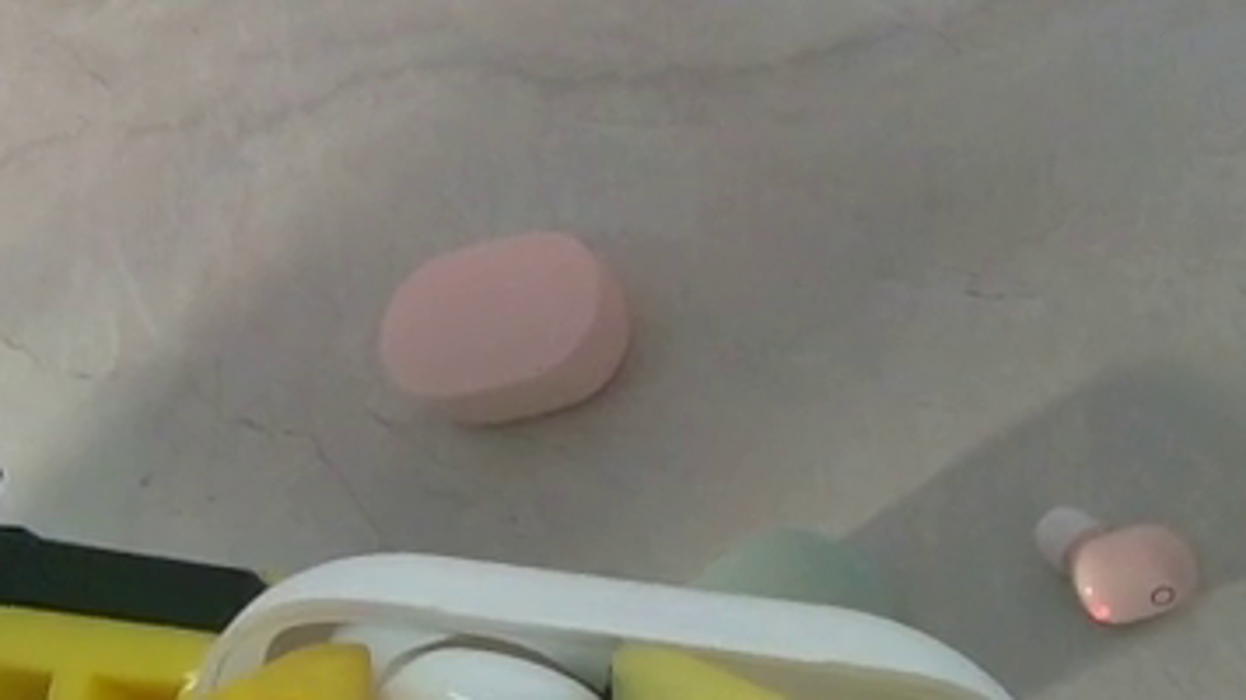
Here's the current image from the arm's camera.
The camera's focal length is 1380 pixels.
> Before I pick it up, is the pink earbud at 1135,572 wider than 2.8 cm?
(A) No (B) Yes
(A)
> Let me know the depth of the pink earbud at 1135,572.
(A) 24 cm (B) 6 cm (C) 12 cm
(A)
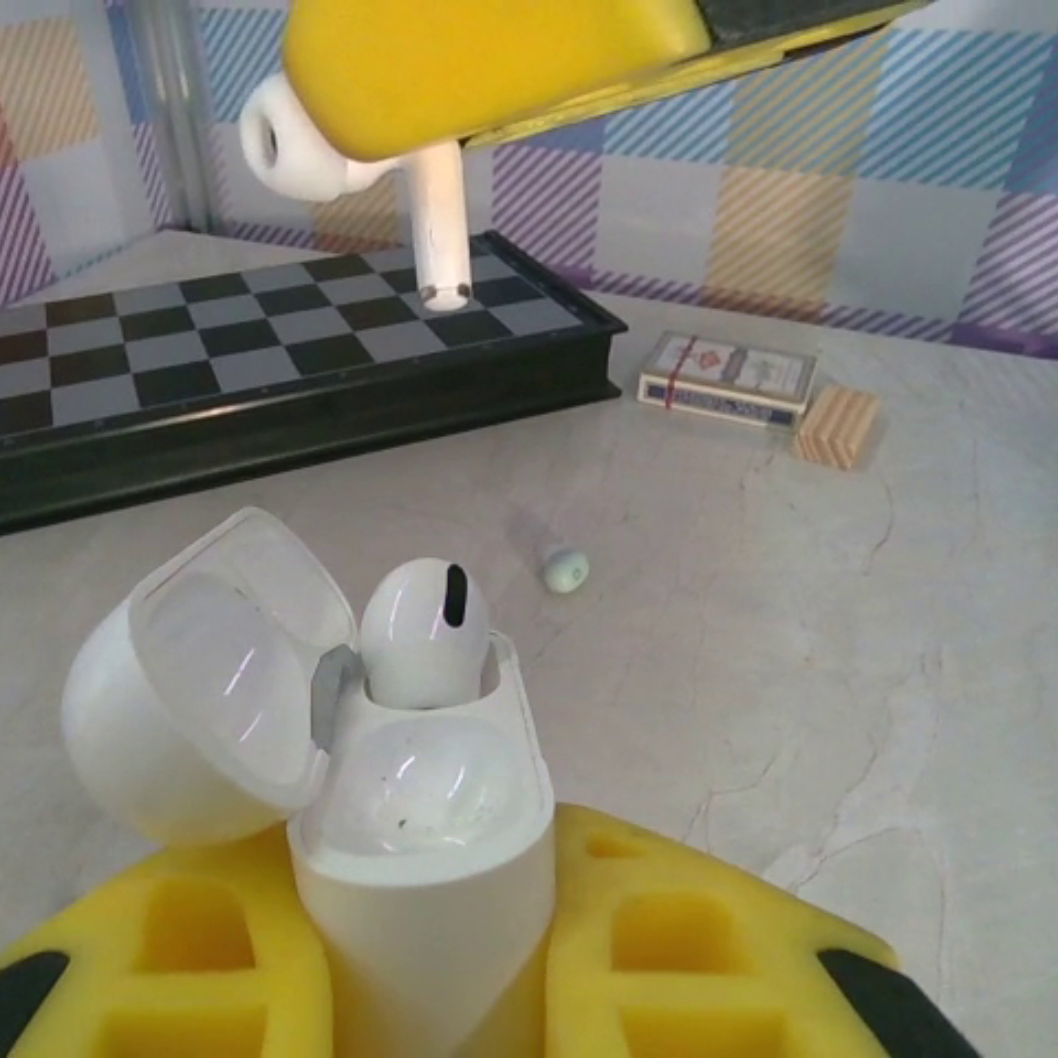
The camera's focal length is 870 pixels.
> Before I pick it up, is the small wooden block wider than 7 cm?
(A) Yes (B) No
(B)
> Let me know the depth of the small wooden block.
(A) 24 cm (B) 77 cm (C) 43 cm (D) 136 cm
(C)
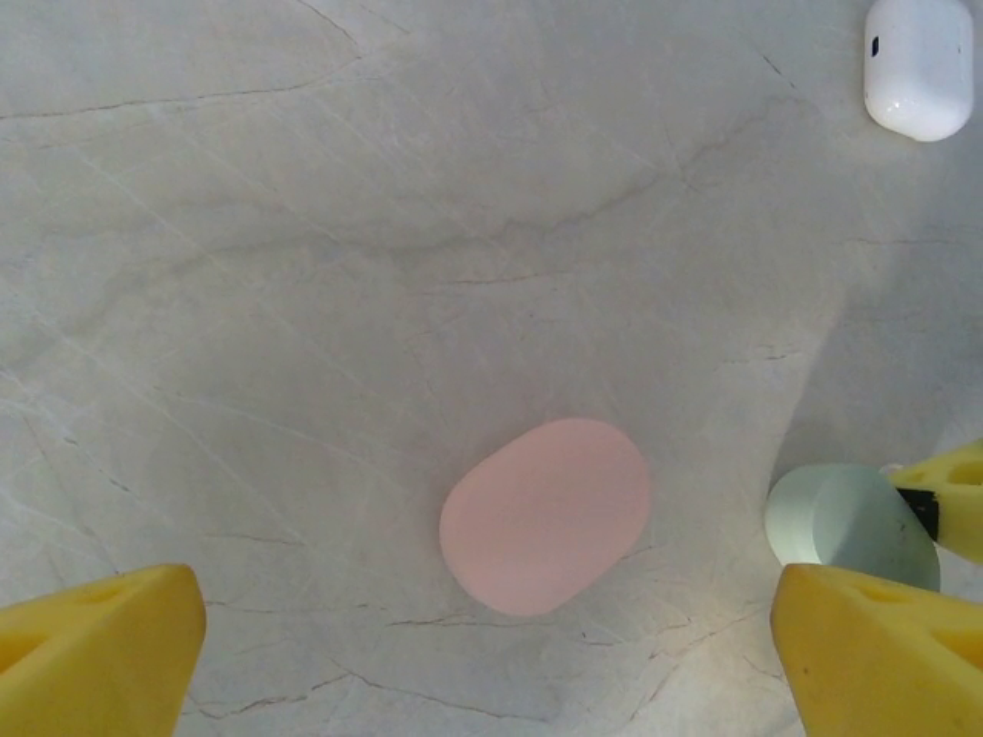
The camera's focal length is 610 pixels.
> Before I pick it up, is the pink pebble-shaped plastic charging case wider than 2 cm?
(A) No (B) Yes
(B)
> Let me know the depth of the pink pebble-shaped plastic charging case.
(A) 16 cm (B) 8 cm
(A)
